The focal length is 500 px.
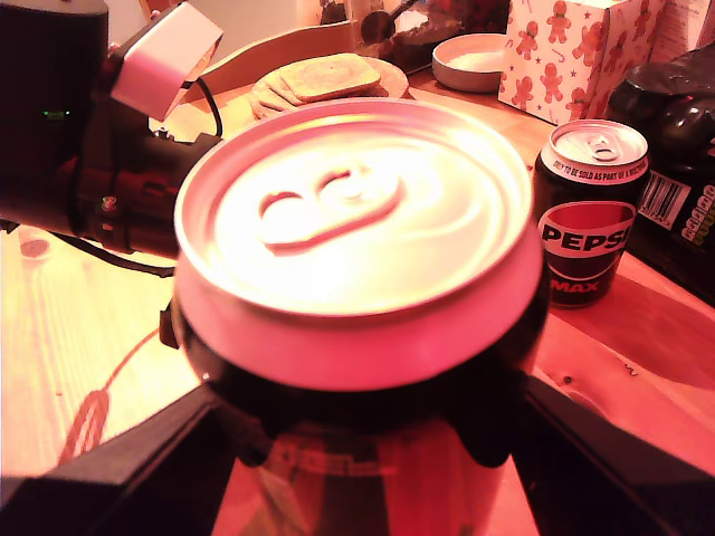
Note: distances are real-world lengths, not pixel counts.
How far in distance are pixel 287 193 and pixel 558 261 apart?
0.276 meters

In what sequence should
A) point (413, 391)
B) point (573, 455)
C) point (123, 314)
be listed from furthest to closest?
point (123, 314)
point (573, 455)
point (413, 391)

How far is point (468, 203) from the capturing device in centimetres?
8.3

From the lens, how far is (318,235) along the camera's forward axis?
79 mm

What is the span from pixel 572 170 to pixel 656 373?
13.7cm

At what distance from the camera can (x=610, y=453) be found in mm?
85

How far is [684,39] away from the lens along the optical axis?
476 mm

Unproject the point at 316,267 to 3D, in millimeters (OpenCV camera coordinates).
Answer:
(-7, -1, 76)

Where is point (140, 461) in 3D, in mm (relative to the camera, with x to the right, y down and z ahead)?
(-36, 31, 82)

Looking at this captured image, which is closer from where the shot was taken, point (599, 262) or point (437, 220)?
point (437, 220)

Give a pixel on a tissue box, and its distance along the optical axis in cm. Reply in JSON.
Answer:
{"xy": [570, 57], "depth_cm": 49.1}

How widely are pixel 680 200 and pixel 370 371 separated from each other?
346mm

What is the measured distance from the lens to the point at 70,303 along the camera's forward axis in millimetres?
400

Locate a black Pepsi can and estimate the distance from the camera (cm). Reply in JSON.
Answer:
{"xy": [354, 239], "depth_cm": 7.9}

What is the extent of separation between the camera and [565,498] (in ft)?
0.315

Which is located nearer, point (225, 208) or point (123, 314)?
point (225, 208)

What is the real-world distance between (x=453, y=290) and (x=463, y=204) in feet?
0.063

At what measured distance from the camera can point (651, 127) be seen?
13.31 inches

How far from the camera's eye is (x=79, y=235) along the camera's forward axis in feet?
0.826
